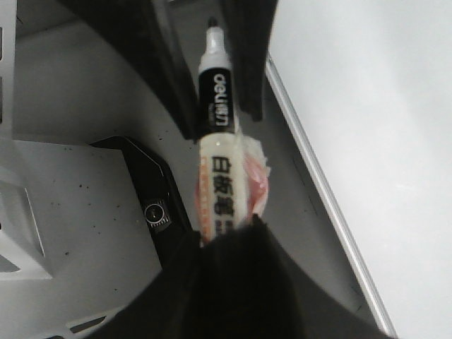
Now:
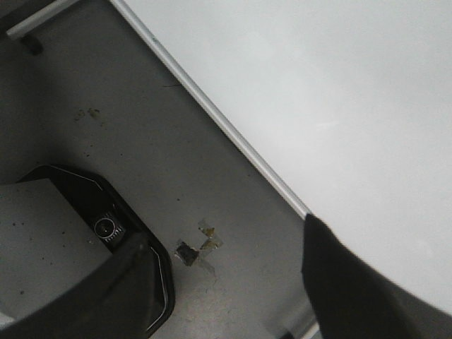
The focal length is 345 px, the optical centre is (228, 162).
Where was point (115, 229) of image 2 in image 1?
[163, 218]
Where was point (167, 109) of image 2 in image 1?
[247, 120]
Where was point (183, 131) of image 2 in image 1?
hidden
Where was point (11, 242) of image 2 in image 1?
[73, 202]
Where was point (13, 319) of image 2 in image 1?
[52, 277]
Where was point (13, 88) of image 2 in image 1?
[117, 58]
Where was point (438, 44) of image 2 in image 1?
out of view
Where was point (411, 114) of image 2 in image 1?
out of view
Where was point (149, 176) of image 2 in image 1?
hidden
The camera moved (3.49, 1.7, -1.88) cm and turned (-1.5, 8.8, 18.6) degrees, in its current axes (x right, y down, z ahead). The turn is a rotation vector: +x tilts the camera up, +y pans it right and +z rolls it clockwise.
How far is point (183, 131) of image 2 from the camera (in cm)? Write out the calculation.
In image 1: hidden, so can't triangulate
Depth by eye: about 96.9 cm
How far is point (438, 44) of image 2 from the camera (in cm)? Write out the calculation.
In image 1: out of view, so can't triangulate
Depth by eye: about 25.2 cm
